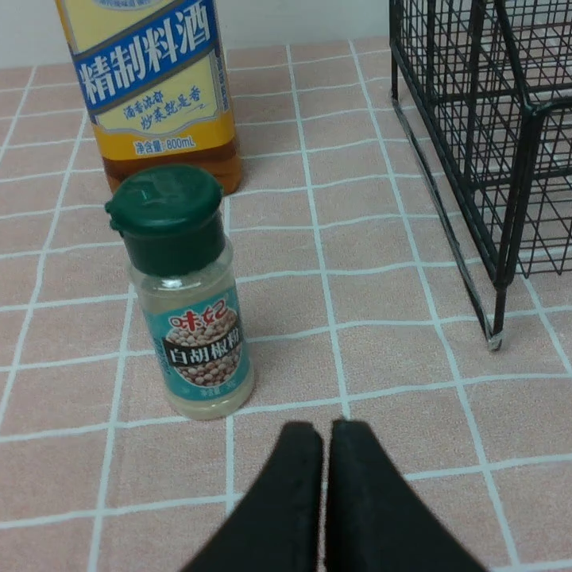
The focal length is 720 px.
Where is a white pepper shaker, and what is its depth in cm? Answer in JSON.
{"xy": [188, 295], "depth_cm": 25.3}
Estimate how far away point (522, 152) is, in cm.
24.6
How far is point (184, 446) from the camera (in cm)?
28.7
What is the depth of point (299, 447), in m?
0.10
